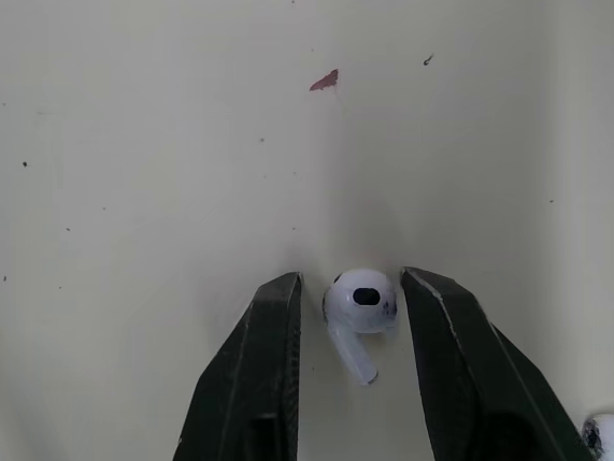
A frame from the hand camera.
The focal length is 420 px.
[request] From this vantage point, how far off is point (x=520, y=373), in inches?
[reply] About 2.5 inches.
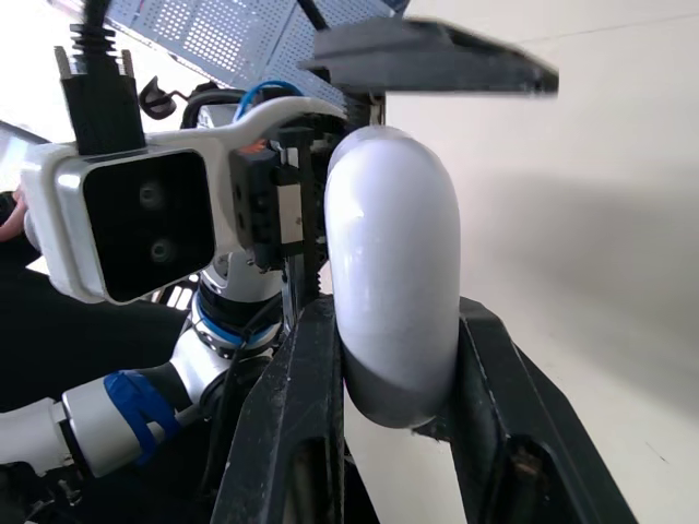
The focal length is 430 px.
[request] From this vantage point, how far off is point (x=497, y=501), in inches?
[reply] About 2.4 inches.
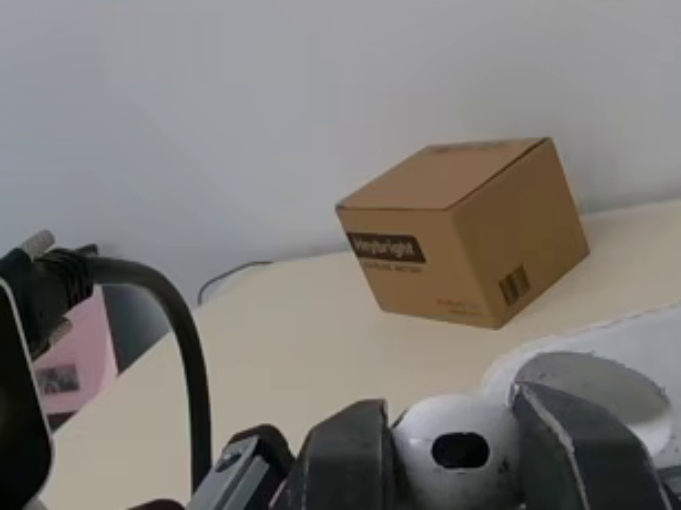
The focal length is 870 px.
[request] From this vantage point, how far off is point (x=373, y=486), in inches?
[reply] About 2.9 inches.
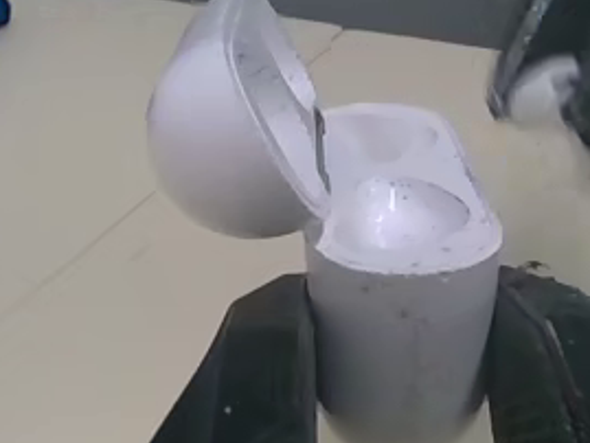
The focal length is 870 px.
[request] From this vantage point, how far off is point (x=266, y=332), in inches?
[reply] About 3.1 inches.
